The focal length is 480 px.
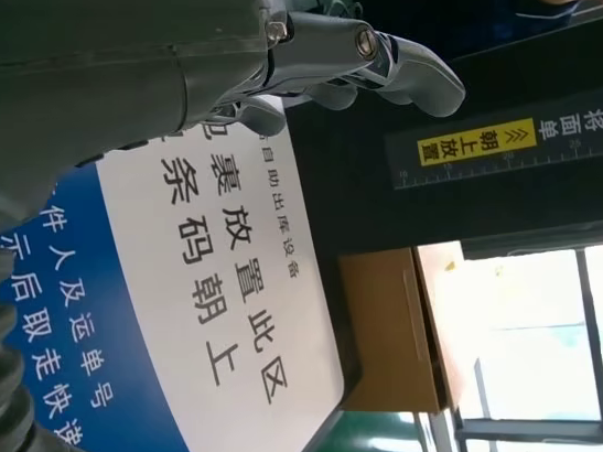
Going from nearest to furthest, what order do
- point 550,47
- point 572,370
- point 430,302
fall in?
point 550,47 < point 430,302 < point 572,370

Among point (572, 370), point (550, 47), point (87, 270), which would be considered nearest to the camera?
point (87, 270)

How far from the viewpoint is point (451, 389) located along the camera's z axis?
1.697 feet

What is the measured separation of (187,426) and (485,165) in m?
0.302

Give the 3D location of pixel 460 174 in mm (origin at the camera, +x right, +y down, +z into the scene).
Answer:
(139, -45, 406)

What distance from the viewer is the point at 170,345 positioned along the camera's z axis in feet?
0.982

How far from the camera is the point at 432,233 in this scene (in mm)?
427

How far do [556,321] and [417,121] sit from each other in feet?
10.977

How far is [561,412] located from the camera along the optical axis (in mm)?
3258

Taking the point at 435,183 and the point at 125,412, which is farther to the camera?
the point at 435,183

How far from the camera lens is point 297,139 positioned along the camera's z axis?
1.564ft

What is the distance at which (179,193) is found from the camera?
33.1cm

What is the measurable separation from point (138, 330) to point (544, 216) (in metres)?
0.319

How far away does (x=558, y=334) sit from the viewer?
3200mm

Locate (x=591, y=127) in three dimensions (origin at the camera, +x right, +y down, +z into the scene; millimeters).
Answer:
(227, -77, 351)

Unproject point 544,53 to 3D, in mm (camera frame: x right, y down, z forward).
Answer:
(192, -137, 358)

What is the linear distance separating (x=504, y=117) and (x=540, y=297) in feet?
10.799

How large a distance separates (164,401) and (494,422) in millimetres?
3883

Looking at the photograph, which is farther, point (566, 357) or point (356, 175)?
point (566, 357)

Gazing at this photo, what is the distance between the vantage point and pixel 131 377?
0.272m

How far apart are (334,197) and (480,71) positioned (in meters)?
0.176

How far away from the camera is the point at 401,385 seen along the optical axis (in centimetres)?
53.0
